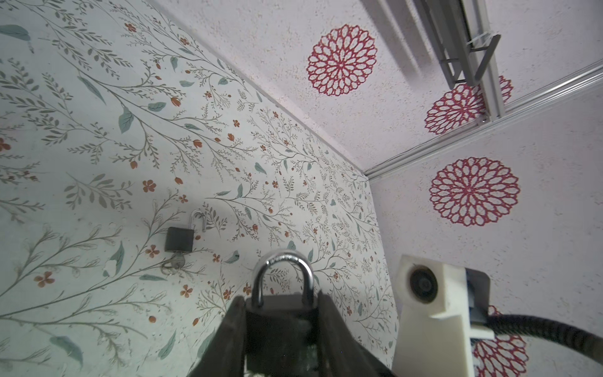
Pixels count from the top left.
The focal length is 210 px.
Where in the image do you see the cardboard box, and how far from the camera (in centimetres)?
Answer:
Not in this picture.
